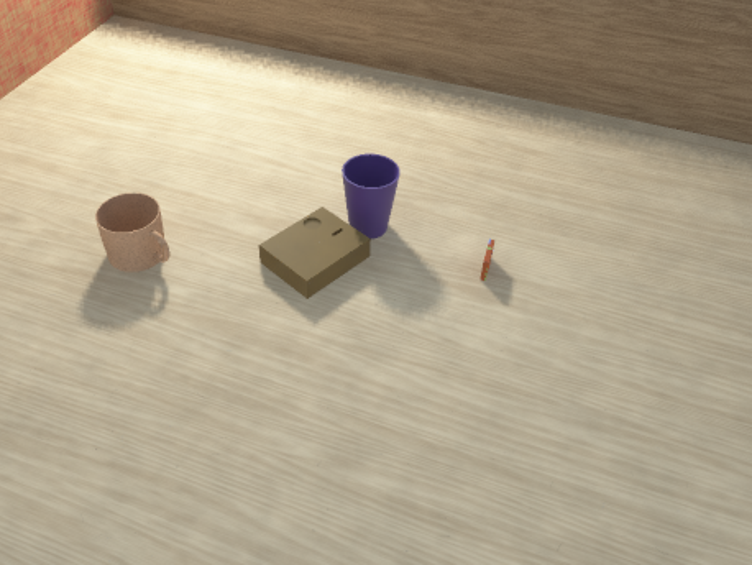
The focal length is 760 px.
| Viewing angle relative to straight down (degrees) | 45 |
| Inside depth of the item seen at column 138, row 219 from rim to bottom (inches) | 3.0 |
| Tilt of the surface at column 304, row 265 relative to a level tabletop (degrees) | 1 |
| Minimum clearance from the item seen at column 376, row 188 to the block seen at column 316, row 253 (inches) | 0.5 |
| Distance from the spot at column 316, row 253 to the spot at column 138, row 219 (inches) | 11.2 |
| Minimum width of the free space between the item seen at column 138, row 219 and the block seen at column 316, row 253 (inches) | 5.0 |
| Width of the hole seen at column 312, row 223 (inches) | 1.1 |
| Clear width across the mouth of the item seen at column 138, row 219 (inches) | 3.5 |
